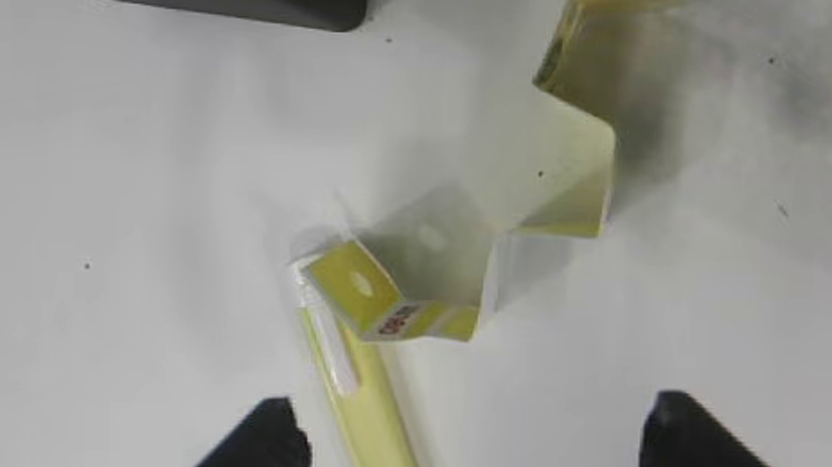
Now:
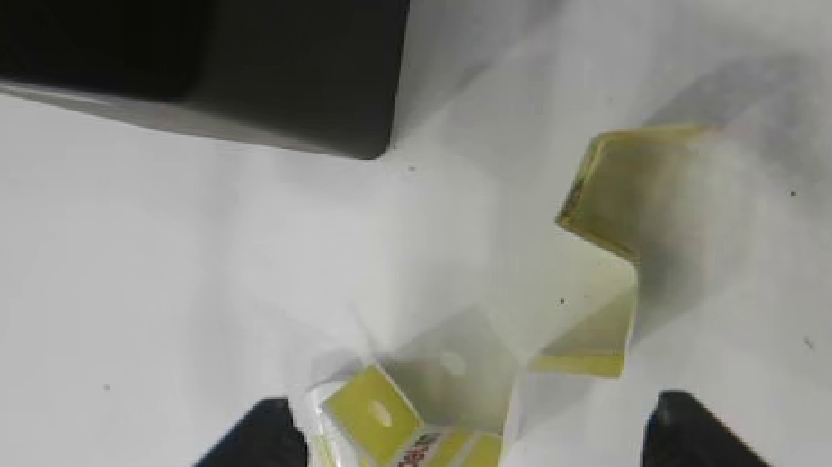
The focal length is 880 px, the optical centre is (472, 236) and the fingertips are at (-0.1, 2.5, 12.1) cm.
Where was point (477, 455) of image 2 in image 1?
[455, 321]
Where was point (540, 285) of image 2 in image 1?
[517, 154]
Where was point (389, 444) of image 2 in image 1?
[370, 312]
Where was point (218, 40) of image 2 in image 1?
out of view
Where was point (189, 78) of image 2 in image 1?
out of view
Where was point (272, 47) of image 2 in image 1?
out of view
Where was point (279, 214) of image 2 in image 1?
[255, 90]
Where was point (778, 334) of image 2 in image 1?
[755, 203]
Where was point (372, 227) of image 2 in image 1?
[349, 102]
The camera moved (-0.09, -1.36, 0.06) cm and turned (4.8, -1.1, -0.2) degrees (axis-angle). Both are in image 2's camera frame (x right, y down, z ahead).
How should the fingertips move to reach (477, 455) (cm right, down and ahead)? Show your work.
Same point in image 1: (455, 321)
Lens distortion: small
Corrected for the turn = (455, 321) rotated by (-4.8, 1.1, 0.2) degrees = (471, 396)
Parallax in y = 396 - 455 = -59 px
Pixels from centre = 396 - 236 = 160 px
Depth = (focal length × move down - pixels from centre × move ahead) / parallax = (880 × (-1.36) - 160 × 0.06) / (-59) = (-1196.8 - 9.6) / (-59) = -1206.4 / (-59) = 20.4 cm
Right of the camera = (x - centre x) × depth / focal length = (477 - 472) × 20.4 / 880 = 0.1 cm
Down from the camera = (y - centre y) × depth / focal length = (455 - 236) × 20.4 / 880 = 5.1 cm
Offset = (right, down, depth) - fingertips = (0.1, 5.1, 20.4) - (-0.1, 2.5, 12.1) = (0.2, 2.6, 8.3) cm
Between the fingers? no
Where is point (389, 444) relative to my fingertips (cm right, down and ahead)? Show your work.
Same point in image 1: (370, 312)
Lens distortion: small
Corrected for the turn = (370, 312) rotated by (-4.8, 1.1, 0.2) degrees = (386, 386)
Parallax in y = 386 - 444 = -58 px
Pixels from centre = 386 - 236 = 150 px
Depth = (focal length × move down - pixels from centre × move ahead) / parallax = (880 × (-1.36) - 150 × 0.06) / (-58) = (-1196.8 - 9) / (-58) = -1205.8 / (-58) = 20.8 cm
Right of the camera = (x - centre x) × depth / focal length = (389 - 472) × 20.8 / 880 = -2.0 cm
Down from the camera = (y - centre y) × depth / focal length = (444 - 236) × 20.8 / 880 = 4.9 cm
Offset = (right, down, depth) - fingertips = (-2.0, 4.9, 20.8) - (-0.1, 2.5, 12.1) = (-1.9, 2.4, 8.7) cm
Between the fingers? no
